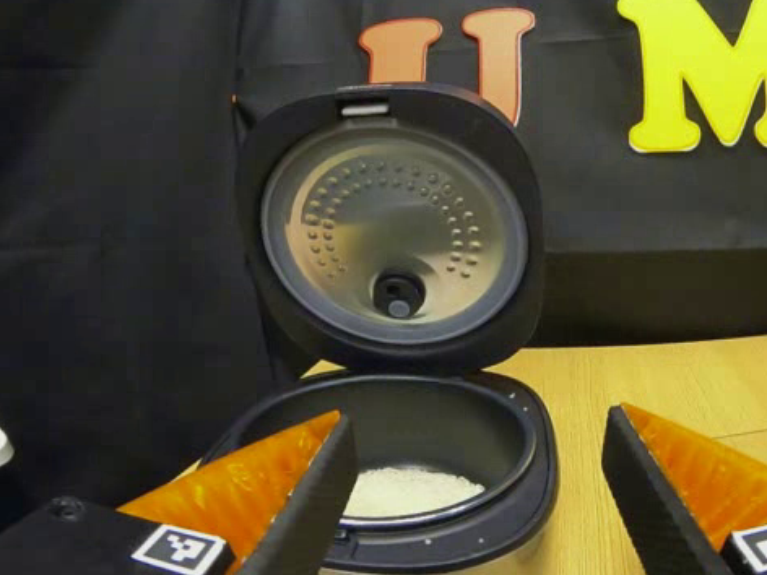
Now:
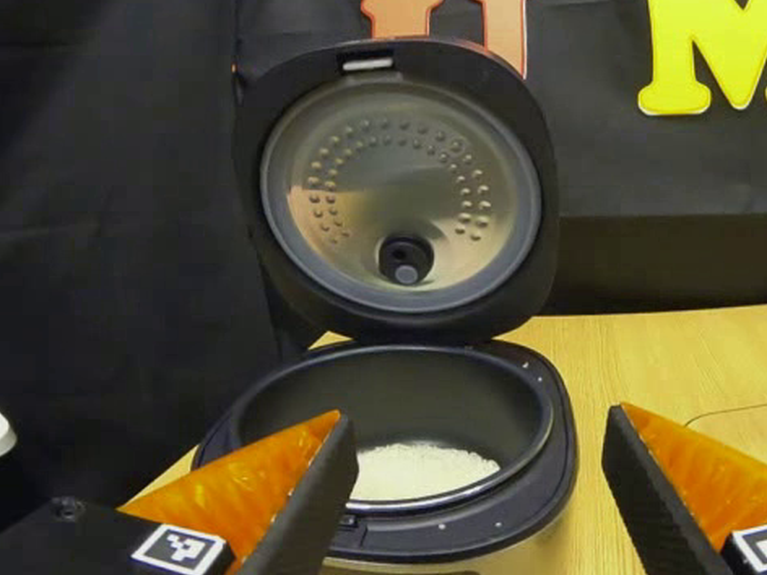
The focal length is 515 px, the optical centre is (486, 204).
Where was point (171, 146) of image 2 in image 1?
[172, 173]
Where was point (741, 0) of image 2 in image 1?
[732, 37]
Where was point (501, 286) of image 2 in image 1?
[489, 321]
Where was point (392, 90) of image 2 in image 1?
[388, 134]
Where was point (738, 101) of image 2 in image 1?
[727, 138]
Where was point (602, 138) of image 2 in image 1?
[593, 176]
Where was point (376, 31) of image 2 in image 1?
[374, 68]
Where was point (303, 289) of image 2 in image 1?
[299, 320]
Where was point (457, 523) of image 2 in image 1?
[443, 539]
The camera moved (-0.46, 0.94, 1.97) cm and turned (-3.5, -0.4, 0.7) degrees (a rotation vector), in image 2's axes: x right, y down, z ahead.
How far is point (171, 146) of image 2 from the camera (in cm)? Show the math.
In image 1: (172, 173)
Lens distortion: too large to triangulate
Depth: about 80.6 cm
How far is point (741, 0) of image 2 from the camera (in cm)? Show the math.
In image 1: (732, 37)
Lens distortion: too large to triangulate
Depth: about 65.2 cm
